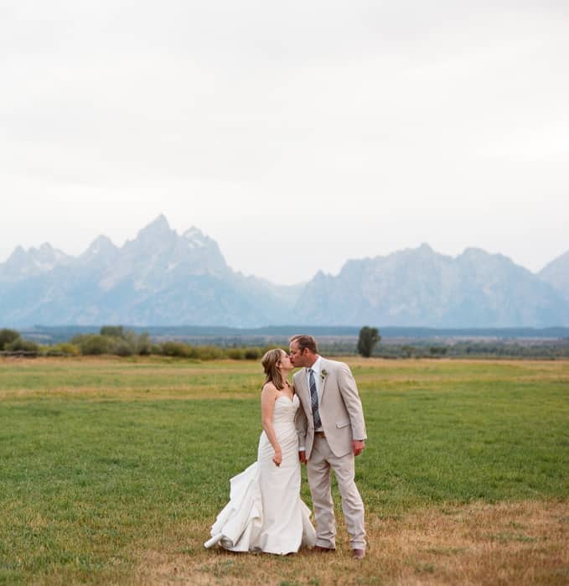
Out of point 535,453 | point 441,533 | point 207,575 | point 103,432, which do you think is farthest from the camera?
point 103,432

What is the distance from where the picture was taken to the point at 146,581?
8875 mm

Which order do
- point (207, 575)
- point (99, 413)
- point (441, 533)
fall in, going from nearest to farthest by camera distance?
point (207, 575) → point (441, 533) → point (99, 413)

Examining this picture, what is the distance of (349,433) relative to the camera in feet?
33.6

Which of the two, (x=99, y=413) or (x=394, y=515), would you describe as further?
(x=99, y=413)

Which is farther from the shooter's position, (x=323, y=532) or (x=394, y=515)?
(x=394, y=515)

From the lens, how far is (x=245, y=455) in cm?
1934

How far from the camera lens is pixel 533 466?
17.8 m

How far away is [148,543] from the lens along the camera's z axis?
10766mm

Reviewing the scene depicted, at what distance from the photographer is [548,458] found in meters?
19.0

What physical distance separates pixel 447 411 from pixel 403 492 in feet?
52.7

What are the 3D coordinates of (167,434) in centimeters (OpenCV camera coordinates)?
(-348, 420, 2323)

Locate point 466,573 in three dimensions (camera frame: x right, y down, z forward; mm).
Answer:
(2081, 3213, 8977)

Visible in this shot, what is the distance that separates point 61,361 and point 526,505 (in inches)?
2746

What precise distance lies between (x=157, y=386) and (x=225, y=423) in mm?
18675

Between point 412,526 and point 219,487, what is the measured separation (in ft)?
14.9

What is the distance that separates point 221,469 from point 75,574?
811 centimetres

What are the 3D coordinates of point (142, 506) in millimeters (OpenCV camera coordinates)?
(-2402, 3625, 13305)

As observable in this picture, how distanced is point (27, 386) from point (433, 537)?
35.8 metres

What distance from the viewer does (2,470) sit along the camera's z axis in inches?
660

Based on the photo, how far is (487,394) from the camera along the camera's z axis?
38781 millimetres

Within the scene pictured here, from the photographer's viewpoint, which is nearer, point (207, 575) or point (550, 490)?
point (207, 575)

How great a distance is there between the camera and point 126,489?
14.8m
